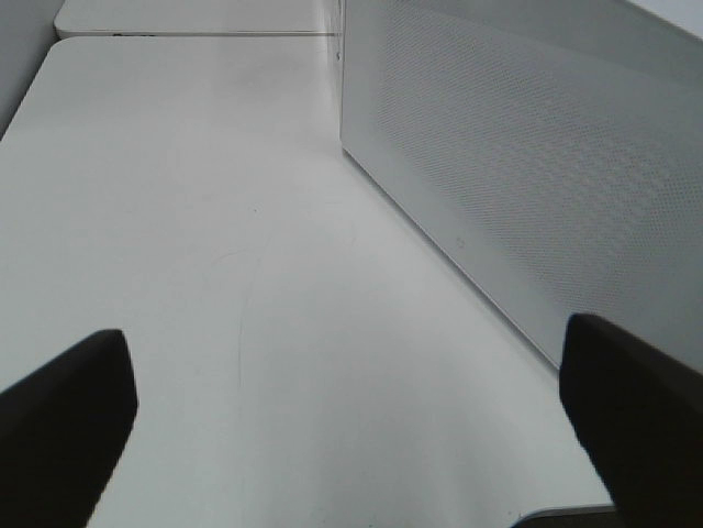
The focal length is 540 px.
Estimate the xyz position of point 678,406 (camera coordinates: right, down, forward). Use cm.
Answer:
(5.1, 2.6, 8.4)

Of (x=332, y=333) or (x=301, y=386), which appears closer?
(x=301, y=386)

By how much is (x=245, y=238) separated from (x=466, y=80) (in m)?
0.231

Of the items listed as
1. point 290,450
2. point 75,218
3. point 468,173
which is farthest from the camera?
point 75,218

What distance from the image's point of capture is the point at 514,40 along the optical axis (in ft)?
0.996

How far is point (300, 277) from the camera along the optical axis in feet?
1.474

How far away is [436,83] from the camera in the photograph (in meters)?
0.377

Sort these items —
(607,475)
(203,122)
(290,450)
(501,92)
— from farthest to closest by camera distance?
(203,122) > (290,450) > (501,92) > (607,475)

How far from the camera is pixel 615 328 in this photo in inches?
4.25

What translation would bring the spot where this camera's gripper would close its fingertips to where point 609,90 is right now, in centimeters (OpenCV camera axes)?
(12.6, -10.4, 14.5)

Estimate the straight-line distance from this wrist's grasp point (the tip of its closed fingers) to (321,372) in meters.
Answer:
0.282

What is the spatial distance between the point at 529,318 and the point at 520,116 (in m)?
0.151

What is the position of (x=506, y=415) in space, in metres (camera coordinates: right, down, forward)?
(0.109, 0.121, 0.378)

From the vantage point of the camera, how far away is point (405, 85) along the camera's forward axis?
1.338 feet

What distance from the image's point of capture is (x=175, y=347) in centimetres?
40.5

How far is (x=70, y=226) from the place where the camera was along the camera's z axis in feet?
1.573

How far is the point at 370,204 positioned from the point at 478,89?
184mm

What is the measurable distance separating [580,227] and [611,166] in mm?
46

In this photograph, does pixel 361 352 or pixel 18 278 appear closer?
pixel 361 352

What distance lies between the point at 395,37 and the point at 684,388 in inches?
13.90

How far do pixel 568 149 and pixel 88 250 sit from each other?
0.382 meters

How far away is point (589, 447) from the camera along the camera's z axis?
0.112 metres

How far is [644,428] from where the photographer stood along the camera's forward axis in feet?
0.308

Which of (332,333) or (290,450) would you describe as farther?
(332,333)

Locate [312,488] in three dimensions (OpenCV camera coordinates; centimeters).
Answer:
(-2.3, 15.6, 34.3)

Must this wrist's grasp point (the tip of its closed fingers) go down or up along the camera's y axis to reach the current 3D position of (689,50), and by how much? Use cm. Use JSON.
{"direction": "up", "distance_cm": 11.0}

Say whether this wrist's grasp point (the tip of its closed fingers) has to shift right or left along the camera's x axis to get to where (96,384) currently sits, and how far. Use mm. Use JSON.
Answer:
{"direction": "left", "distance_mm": 48}
